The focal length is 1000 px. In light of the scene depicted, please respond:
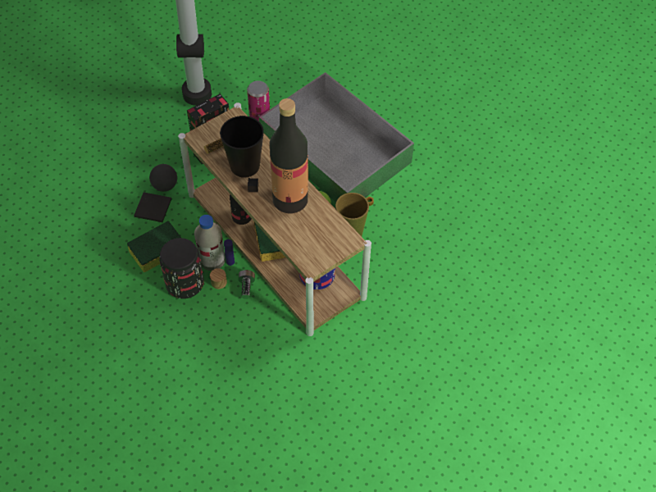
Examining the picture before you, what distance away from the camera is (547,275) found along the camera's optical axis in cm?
229.8

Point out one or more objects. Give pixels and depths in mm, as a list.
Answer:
- cylinder (218,278): 2247 mm
- bin (343,139): 2512 mm

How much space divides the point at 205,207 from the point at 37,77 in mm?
638

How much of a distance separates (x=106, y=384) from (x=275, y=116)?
0.796 meters

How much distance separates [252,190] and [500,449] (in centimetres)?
75.3

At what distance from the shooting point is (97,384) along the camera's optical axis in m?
2.133

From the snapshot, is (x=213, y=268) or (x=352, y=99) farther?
(x=352, y=99)

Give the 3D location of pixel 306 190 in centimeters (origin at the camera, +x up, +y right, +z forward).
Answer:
(11.6, -4.5, 208.4)

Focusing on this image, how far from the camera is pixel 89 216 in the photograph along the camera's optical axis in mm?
2377

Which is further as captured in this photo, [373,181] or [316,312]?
[373,181]

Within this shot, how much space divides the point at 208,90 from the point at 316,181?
0.392 metres

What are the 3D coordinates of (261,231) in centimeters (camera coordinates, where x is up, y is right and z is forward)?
(3.3, -15.4, 229.3)

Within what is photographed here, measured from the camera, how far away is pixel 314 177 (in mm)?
2417

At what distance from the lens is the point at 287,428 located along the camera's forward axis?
2.081m

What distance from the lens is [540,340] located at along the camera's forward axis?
220.3 cm

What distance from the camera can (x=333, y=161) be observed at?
247.4 centimetres

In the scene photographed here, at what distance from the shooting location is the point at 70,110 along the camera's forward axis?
2.560 metres
